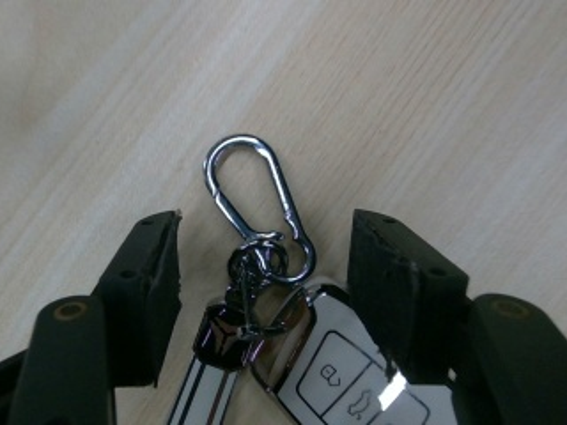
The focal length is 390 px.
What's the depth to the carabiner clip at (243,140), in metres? It's about 0.114 metres away.
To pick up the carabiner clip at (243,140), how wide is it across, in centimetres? 1.8 centimetres
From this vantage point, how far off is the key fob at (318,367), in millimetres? It's 102 millimetres away.
